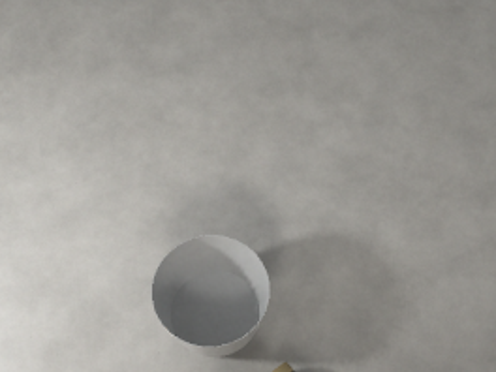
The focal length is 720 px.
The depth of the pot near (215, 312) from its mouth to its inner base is 96mm.
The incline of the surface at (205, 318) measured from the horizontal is 0°.
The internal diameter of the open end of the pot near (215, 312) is 150mm.
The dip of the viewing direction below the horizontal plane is 62°.
